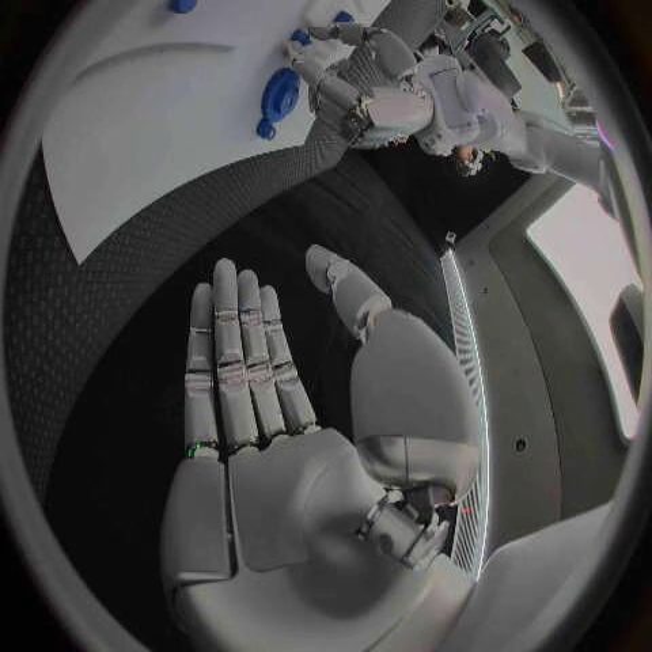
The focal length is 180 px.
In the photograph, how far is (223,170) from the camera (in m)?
0.18

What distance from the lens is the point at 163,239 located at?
159 mm

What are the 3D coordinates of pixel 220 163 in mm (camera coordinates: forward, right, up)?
(167, -121, 156)

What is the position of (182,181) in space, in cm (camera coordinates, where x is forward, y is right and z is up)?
(13.4, -14.4, 12.0)

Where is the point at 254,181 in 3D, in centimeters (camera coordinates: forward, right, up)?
(26.8, -11.6, 20.0)

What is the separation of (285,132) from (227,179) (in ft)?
0.39

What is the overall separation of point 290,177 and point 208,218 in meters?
0.25

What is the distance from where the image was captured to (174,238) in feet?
0.58

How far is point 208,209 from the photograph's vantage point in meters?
0.21

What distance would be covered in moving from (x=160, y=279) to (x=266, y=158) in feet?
0.74

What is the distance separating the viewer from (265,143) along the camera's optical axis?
0.21 metres

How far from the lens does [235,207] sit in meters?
0.27

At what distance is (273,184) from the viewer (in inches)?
13.26

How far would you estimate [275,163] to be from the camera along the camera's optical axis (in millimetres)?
284

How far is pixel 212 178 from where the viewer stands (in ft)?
0.58
